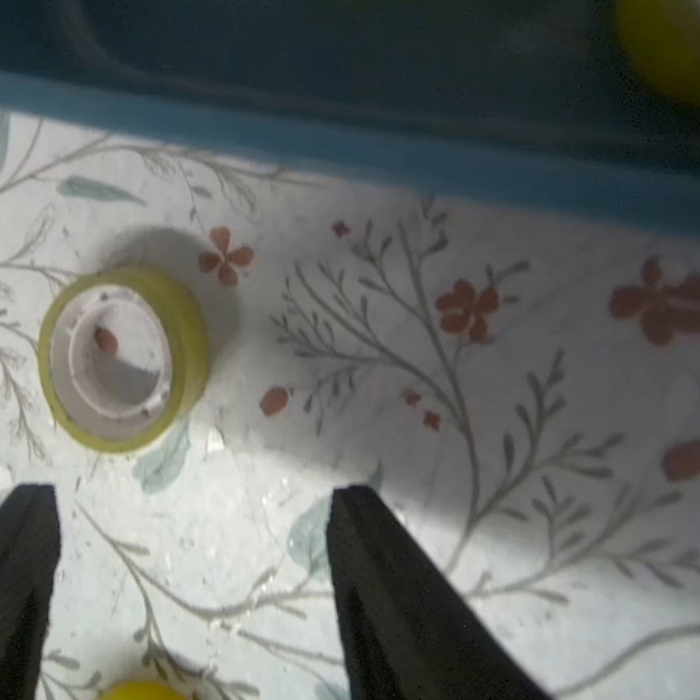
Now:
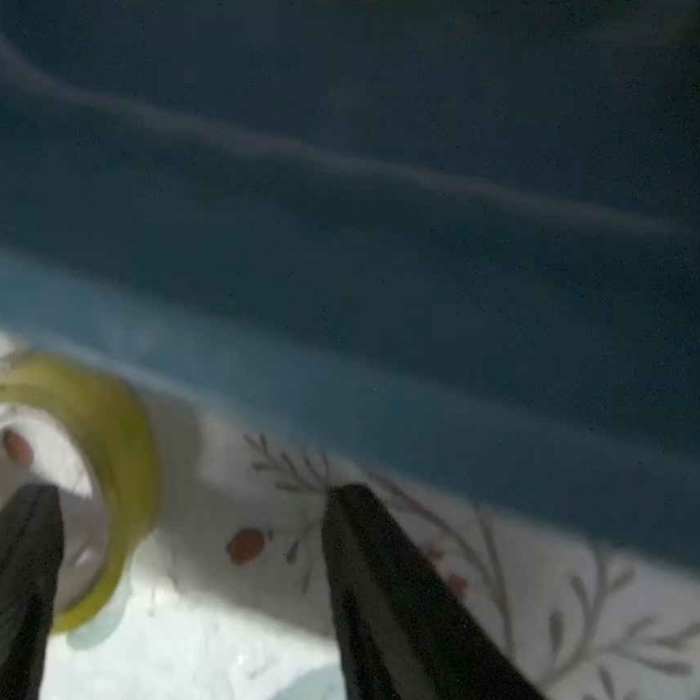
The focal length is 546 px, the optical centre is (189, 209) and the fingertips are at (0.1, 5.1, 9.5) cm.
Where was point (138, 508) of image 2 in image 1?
[193, 365]
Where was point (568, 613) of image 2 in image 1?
[517, 435]
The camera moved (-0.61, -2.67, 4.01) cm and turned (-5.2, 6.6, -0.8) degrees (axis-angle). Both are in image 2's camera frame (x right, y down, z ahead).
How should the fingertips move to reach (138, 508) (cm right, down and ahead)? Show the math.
Same point in image 1: (193, 365)
Lens distortion: small
With the camera's turn undone = (193, 365) rotated by (5.2, -6.6, 0.8) degrees = (129, 313)
Parallax in y = 313 - 508 = -195 px
Pixels from centre = 313 - 209 = 104 px
Depth = (focal length * move down - pixels from centre * move ahead) / parallax = (546 * (-2.67) - 104 * 4.01) / (-195) = (-1457.82 - 417.04) / (-195) = -1874.86 / (-195) = 9.6 cm
Right of the camera: about -0.9 cm
Down from the camera: about 4.9 cm
Offset = (right, down, depth) - fingertips = (-0.9, 4.9, 9.6) - (0.1, 5.1, 9.5) = (-1.0, -0.2, 0.1) cm
Between the fingers? yes
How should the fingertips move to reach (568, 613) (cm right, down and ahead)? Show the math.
Same point in image 1: (517, 435)
Lens distortion: small
With the camera's turn undone = (517, 435) rotated by (5.2, -6.6, 0.8) degrees = (426, 372)
Parallax in y = 372 - 613 = -241 px
Pixels from centre = 372 - 209 = 163 px
Depth = (focal length * move down - pixels from centre * move ahead) / parallax = (546 * (-2.67) - 163 * 4.01) / (-241) = (-1457.82 - 653.63) / (-241) = -2111.45 / (-241) = 8.8 cm
Right of the camera: about 6.1 cm
Down from the camera: about 6.1 cm
Offset = (right, down, depth) - fingertips = (6.1, 6.1, 8.8) - (0.1, 5.1, 9.5) = (6.0, 1.0, -0.7) cm
Between the fingers? no
